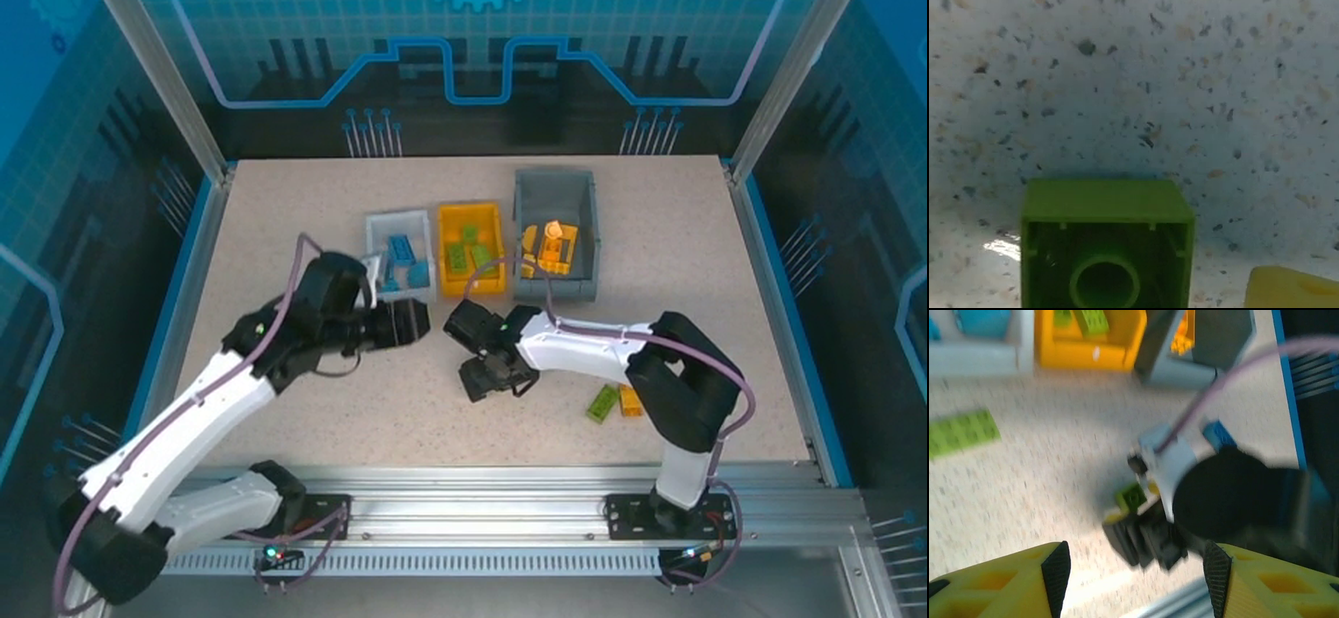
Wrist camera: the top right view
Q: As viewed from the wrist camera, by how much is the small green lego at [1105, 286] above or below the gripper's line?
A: Should be 0.2 centimetres up.
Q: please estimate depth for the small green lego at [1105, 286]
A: About 9.1 centimetres.
